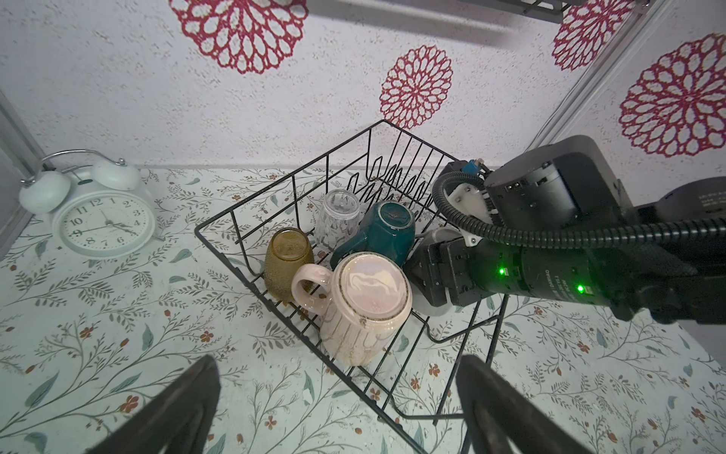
camera depth of the white alarm clock at column 94, row 201 ... 29.9 cm
measured depth of the teal mug at column 387, row 230 ... 31.5 cm
forward reach from the jaw tips to the amber tumbler at column 288, row 249 ... 19.8 cm
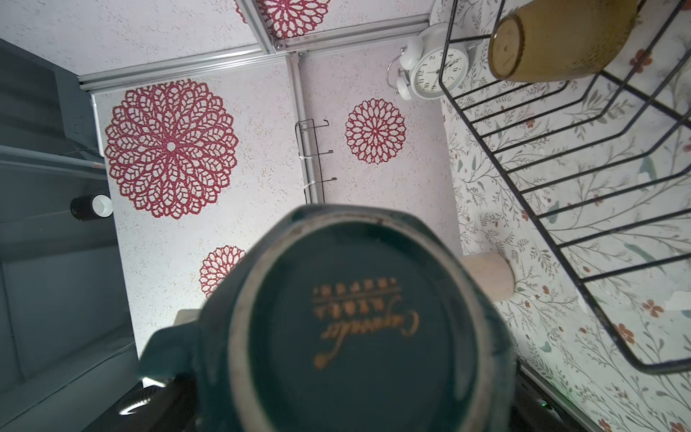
camera depth of the amber tumbler at column 558, row 39 ... 20.0 cm
